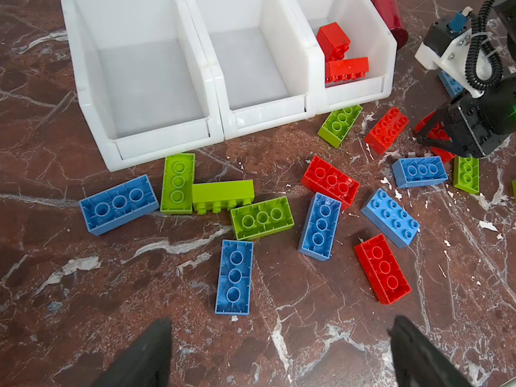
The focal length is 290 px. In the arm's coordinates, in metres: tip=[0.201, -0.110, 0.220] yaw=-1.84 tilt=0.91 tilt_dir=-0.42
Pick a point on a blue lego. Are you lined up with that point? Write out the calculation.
Blue lego: at (236, 251)
Going straight down, the gripper lands at: (235, 321)
Error right in the image ≈ -0.005 m
Error up in the image ≈ 0.060 m
Image right, in the arm's axes = (cos(yaw), sin(yaw)) = (cos(-1.84), sin(-1.84)) = (-0.266, -0.964)
Image up, in the arm's axes = (-sin(yaw), cos(yaw)) = (0.964, -0.266)
Move = error right × image right + error up × image up = -0.005 × (-0.266, -0.964) + 0.060 × (0.964, -0.266) = (0.059, -0.011) m
Target = tip + move = (0.201, -0.110) + (0.059, -0.011) = (0.260, -0.121) m
Distance to move = √(0.059² + (-0.011)²) = 0.060 m
Lined up (within 0.02 m)? 0.060 ≥ 0.02, so no
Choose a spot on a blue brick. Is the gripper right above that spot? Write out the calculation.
Blue brick: at (127, 201)
Going straight down, the gripper lands at: (235, 321)
Error right in the image ≈ -0.117 m
Error up in the image ≈ 0.105 m
Image right, in the arm's axes = (cos(yaw), sin(yaw)) = (cos(-1.84), sin(-1.84)) = (-0.266, -0.964)
Image up, in the arm's axes = (-sin(yaw), cos(yaw)) = (0.964, -0.266)
Move = error right × image right + error up × image up = -0.117 × (-0.266, -0.964) + 0.105 × (0.964, -0.266) = (0.132, 0.085) m
Target = tip + move = (0.201, -0.110) + (0.132, 0.085) = (0.333, -0.025) m
Distance to move = √(0.132² + 0.085²) = 0.157 m
Lined up (within 0.02 m)? 0.157 ≥ 0.02, so no
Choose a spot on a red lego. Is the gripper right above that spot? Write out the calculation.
Red lego: at (389, 283)
Going straight down, the gripper lands at: (235, 321)
Error right in the image ≈ 0.167 m
Error up in the image ≈ 0.035 m
Image right, in the arm's axes = (cos(yaw), sin(yaw)) = (cos(-1.84), sin(-1.84)) = (-0.266, -0.964)
Image up, in the arm's axes = (-sin(yaw), cos(yaw)) = (0.964, -0.266)
Move = error right × image right + error up × image up = 0.167 × (-0.266, -0.964) + 0.035 × (0.964, -0.266) = (-0.011, -0.170) m
Target = tip + move = (0.201, -0.110) + (-0.011, -0.170) = (0.190, -0.280) m
Distance to move = √((-0.011)² + (-0.170)²) = 0.170 m
Lined up (within 0.02 m)? 0.170 ≥ 0.02, so no
